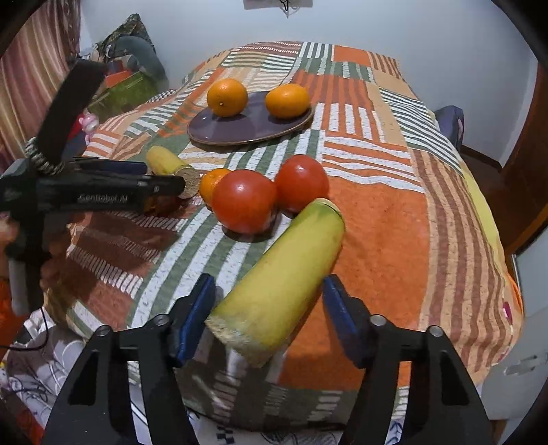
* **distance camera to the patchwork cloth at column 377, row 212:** 16.7 centimeters
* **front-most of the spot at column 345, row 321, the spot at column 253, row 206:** the spot at column 345, row 321
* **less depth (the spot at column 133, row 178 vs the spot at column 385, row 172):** the spot at column 133, row 178
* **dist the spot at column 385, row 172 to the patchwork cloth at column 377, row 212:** 6.1 centimeters
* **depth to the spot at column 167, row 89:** 133.1 centimeters
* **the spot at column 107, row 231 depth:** 17.2 centimeters
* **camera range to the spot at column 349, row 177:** 19.5 centimeters
